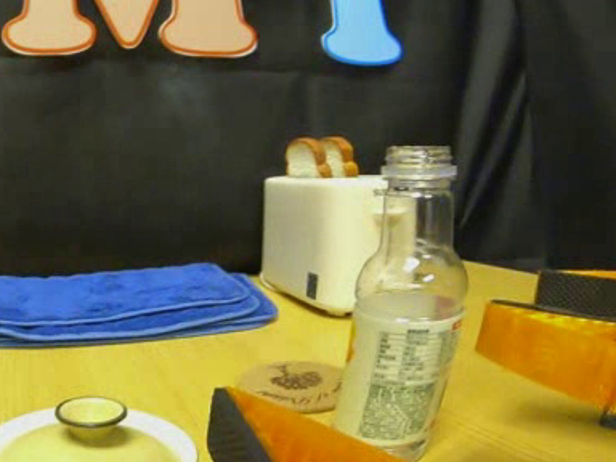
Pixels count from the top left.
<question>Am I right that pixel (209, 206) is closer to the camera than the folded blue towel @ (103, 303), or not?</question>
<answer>nope</answer>
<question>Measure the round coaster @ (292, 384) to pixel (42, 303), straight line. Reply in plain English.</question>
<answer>A string stretched from the round coaster @ (292, 384) to pixel (42, 303) would measure 291 mm.</answer>
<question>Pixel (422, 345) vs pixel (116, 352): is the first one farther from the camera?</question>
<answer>nope</answer>
